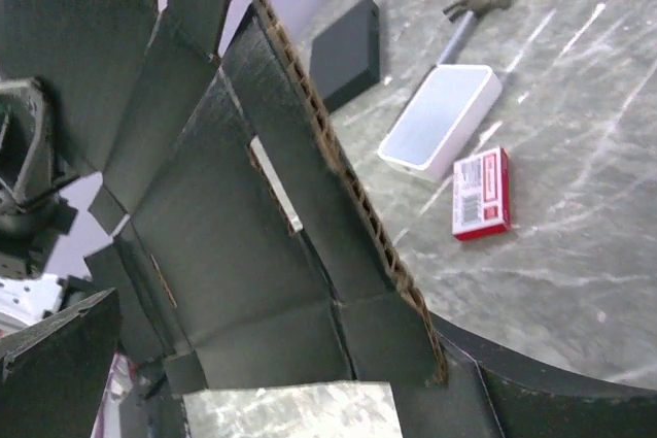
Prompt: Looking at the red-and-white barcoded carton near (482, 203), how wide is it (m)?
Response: 0.039 m

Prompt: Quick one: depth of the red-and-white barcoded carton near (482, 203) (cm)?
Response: 32.8 cm

